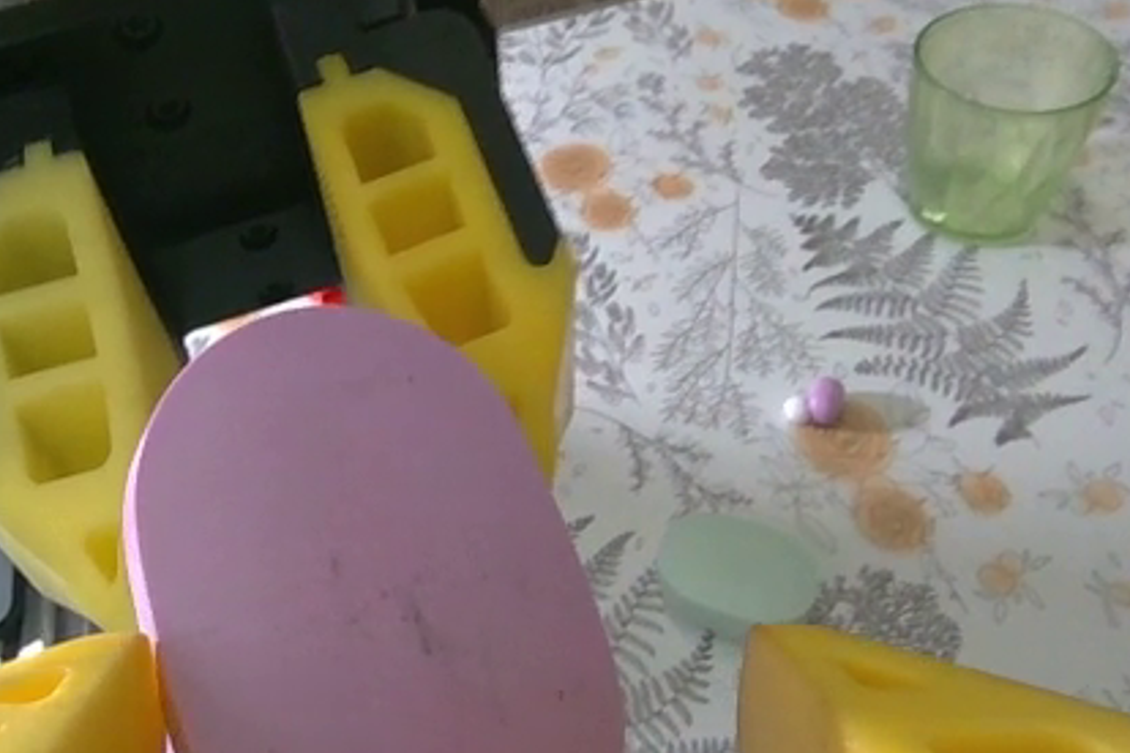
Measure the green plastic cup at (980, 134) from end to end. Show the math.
True span ≈ 11.0 cm
Edge pixels: (936, 228), (1041, 9)
Span in pixels = √((1041 − 936)² + (228 − 9)²) = 243 px
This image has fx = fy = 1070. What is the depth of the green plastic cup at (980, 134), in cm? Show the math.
Depth = focal length × true span / span in pixels = 1070 × 11.0 / 243 = 48.4 cm
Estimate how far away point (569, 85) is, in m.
0.653
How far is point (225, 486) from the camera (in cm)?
9.5
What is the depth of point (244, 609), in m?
0.090
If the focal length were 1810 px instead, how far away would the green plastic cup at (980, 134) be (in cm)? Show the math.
Depth = focal length × true span / span in pixels = 1810 × 11.0 / 243 = 81.9 cm
